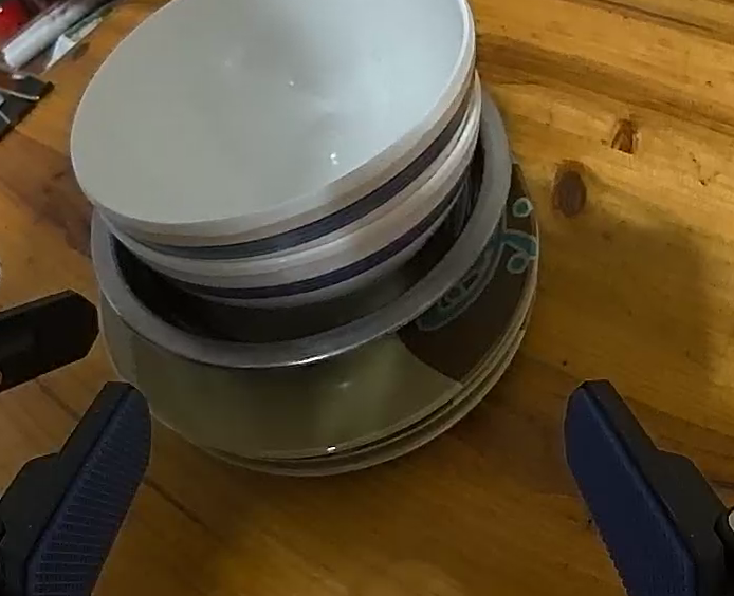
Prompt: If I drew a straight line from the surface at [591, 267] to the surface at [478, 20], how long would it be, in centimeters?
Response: Around 15.7 centimeters.

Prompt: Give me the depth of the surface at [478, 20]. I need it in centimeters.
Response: 30.6 centimeters from the camera.

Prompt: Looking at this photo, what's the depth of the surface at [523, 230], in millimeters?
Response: It's roughly 197 millimeters from the lens.

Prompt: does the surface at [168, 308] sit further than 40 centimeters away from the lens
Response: no

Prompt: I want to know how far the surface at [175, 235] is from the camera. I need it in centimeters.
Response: It's 13.7 centimeters away.

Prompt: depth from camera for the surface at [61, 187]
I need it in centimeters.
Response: Depth: 30.2 centimeters.

